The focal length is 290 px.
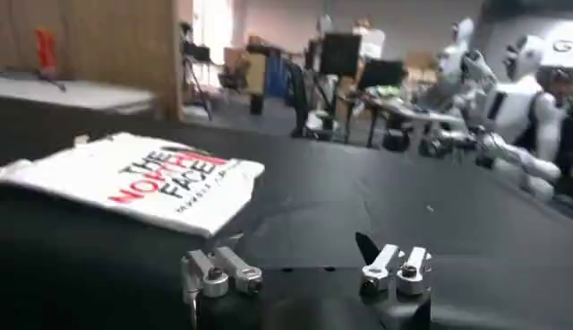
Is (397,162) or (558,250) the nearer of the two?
(558,250)

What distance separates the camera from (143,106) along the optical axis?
1.236 meters

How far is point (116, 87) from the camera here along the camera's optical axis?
4.629 ft

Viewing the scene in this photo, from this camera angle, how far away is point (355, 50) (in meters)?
2.363

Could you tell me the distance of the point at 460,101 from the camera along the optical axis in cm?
197.5

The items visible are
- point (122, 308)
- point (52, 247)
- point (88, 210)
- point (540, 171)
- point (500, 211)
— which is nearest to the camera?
point (122, 308)

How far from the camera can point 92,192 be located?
35.2 cm

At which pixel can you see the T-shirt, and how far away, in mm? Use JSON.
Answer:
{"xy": [134, 176], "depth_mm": 404}

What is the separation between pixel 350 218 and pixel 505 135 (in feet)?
5.633

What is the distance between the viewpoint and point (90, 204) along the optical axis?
1.113ft

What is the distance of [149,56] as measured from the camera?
1514 mm

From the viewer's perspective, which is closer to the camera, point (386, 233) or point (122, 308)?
point (122, 308)

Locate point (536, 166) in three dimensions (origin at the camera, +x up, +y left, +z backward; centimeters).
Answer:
(1.4, -123.7, -143.6)

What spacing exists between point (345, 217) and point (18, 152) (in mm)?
541

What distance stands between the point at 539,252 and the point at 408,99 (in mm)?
1987

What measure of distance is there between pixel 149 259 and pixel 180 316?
7.9 centimetres

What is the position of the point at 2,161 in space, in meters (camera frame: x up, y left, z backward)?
(0.011, 0.439, -0.443)

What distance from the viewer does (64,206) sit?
0.345 m
